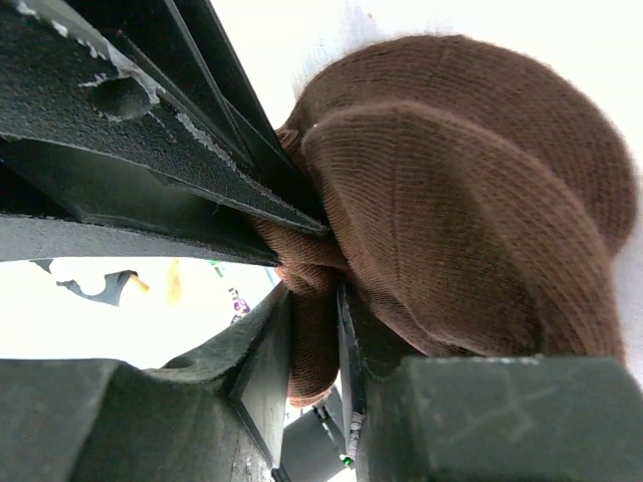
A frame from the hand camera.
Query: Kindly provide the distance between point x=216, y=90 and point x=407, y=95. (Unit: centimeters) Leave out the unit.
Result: 5.0
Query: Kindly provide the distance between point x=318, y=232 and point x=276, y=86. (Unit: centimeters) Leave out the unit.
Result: 6.0
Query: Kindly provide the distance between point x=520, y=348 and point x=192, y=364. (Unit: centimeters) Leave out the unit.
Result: 6.2
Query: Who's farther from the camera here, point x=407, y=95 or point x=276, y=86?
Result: point x=276, y=86
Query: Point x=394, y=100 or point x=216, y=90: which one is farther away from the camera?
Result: point x=216, y=90
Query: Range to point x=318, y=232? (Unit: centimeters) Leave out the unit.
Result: 12.5
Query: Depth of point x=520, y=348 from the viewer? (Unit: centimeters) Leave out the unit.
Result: 7.5
